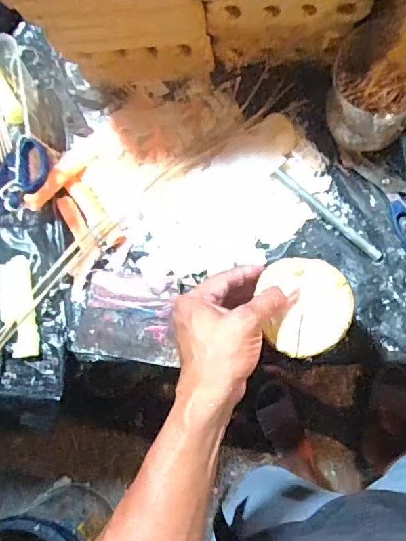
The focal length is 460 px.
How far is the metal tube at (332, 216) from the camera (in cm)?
53.8
